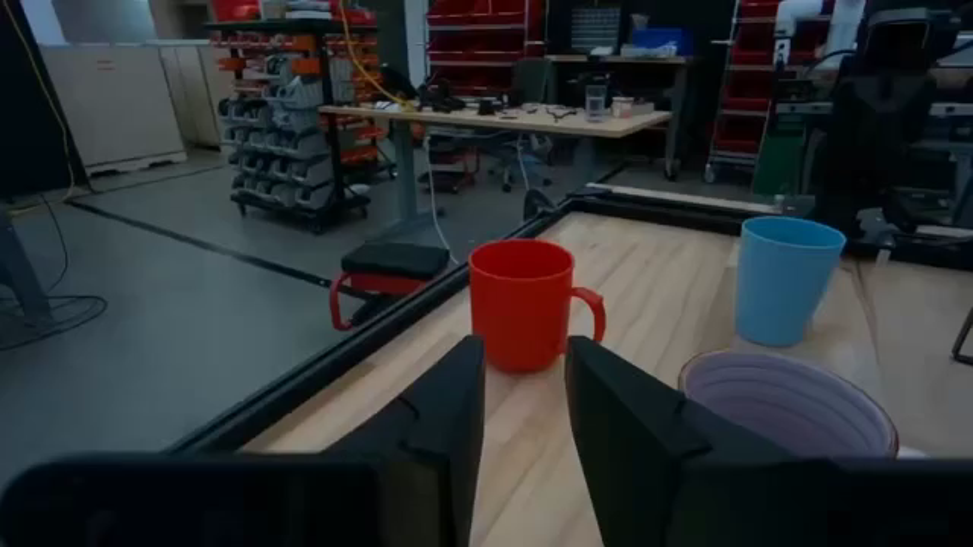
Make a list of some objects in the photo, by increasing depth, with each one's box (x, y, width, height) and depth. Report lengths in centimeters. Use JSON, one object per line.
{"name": "blue cup", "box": [736, 217, 109, 129], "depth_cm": 40.3}
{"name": "wooden desk", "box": [245, 213, 728, 334], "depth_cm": 45.9}
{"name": "black and red stool", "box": [330, 243, 118, 88], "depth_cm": 170.6}
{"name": "clear plastic cup", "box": [585, 85, 23, 37], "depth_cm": 210.7}
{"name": "storage bin rack", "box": [207, 20, 162, 214], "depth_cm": 287.3}
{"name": "wooden desk", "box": [319, 105, 351, 134], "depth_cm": 298.5}
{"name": "office chair", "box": [482, 58, 73, 133], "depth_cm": 330.0}
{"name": "blue plastic bin", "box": [632, 27, 61, 29], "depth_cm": 350.4}
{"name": "white cabinet", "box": [41, 46, 144, 127], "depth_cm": 381.7}
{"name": "storage bin rack", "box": [426, 0, 120, 96], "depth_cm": 405.7}
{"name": "white cabinet", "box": [160, 44, 73, 103], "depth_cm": 426.0}

